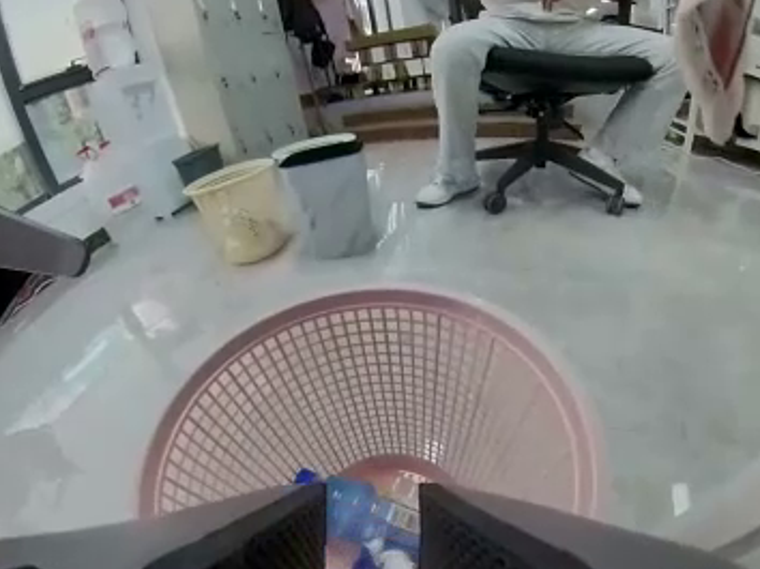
**check: width of the bin seen at <325, 168> < 13 cm? Return JSON.**
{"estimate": false}

**What depth does the camera see the bin seen at <325, 168> at, in centimeters? Return JSON.**
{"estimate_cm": 67.9}

